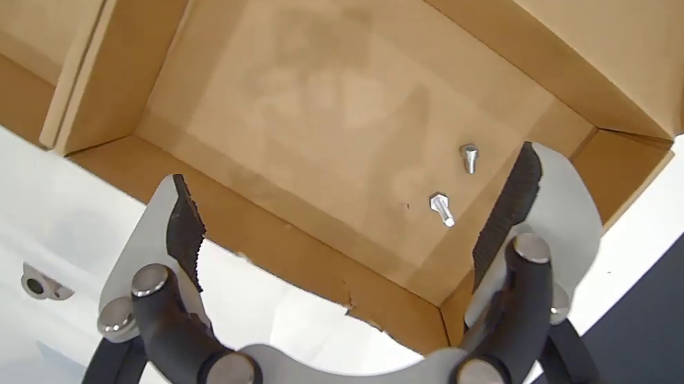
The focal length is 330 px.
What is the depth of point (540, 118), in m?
0.25
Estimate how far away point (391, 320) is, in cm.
24.9
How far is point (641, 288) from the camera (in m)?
0.80
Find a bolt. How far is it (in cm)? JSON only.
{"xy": [439, 202], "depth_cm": 26.1}
